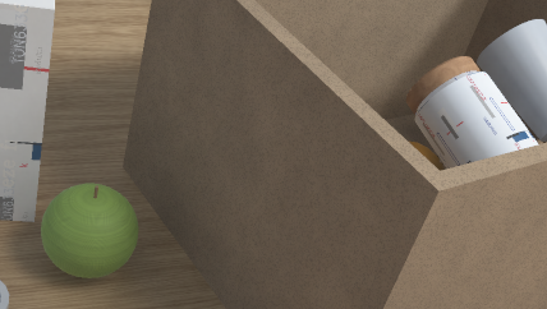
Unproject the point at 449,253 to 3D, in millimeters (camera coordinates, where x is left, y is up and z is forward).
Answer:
(-102, -57, 492)

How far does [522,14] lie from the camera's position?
2.766 feet

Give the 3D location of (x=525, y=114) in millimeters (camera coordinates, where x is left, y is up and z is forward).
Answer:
(-225, 36, 764)

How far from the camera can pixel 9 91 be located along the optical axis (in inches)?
22.86

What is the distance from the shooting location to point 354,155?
48.6 cm

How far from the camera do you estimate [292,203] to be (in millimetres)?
543

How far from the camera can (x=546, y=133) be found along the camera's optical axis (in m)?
0.75

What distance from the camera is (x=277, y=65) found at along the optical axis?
530 millimetres

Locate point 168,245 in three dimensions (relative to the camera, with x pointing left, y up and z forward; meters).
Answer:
(0.085, -0.073, 0.674)

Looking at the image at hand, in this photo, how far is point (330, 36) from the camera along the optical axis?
0.77m

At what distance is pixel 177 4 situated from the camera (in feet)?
2.02

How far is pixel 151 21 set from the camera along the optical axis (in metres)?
0.65
